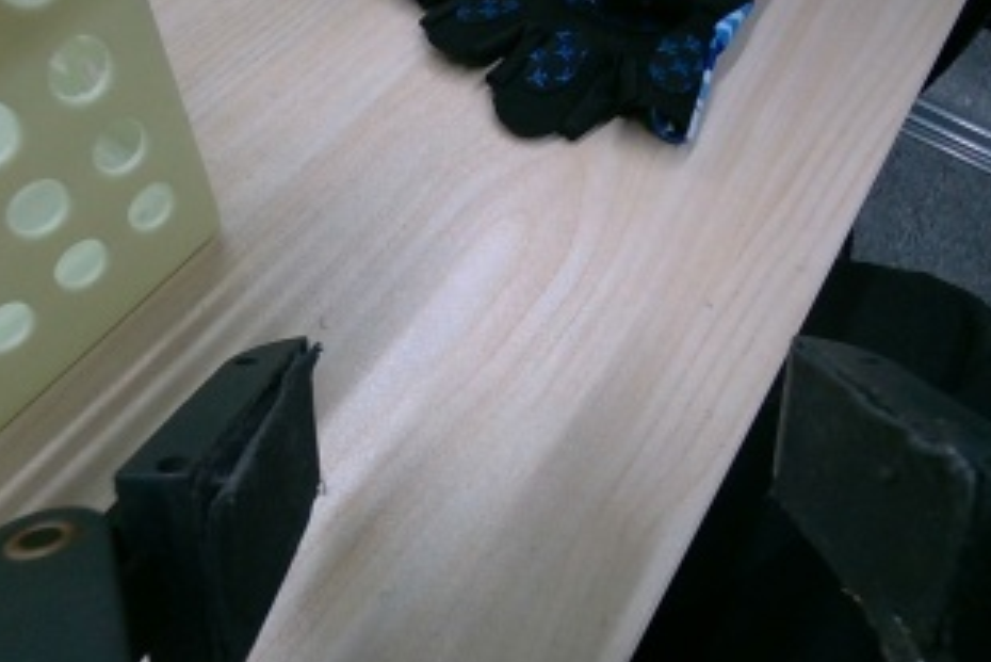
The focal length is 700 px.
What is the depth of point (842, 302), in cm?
28.0
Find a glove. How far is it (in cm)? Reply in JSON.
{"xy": [608, 52], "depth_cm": 17.1}
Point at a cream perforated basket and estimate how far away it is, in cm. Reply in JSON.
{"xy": [14, 206], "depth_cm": 9.6}
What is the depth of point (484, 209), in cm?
15.4
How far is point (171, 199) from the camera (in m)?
0.12
